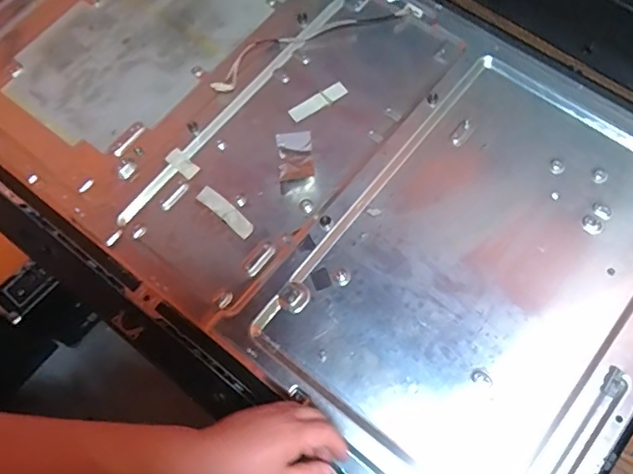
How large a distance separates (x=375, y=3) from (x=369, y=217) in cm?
27.8

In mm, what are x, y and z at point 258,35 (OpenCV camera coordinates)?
(-67, -240, 657)

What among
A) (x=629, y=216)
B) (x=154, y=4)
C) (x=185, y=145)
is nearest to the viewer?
(x=629, y=216)

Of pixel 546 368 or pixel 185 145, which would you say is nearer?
pixel 546 368

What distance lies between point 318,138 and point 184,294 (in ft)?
0.753

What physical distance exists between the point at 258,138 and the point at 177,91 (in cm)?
12.1

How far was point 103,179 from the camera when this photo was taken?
2.034 ft

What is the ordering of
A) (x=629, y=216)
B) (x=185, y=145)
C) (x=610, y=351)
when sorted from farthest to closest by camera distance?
(x=185, y=145), (x=629, y=216), (x=610, y=351)

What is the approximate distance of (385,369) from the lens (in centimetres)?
51.2

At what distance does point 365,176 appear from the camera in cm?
58.4

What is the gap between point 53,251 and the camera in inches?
23.89

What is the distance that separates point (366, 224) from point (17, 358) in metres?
0.957

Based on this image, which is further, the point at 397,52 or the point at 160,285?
the point at 397,52

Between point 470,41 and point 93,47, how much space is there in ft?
1.488

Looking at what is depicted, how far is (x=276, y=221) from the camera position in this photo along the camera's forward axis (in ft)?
1.915

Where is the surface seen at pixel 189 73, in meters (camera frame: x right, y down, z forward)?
(-0.149, -0.191, 0.652)

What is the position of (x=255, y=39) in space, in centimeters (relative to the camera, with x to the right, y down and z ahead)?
(-7.0, -23.4, 65.4)

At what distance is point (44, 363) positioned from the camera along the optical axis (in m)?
1.278

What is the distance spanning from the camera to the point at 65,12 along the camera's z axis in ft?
2.305

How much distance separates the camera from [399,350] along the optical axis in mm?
518

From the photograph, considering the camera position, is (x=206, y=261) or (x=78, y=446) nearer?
(x=78, y=446)

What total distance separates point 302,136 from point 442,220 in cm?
18.6

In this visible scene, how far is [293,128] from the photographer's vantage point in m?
0.622
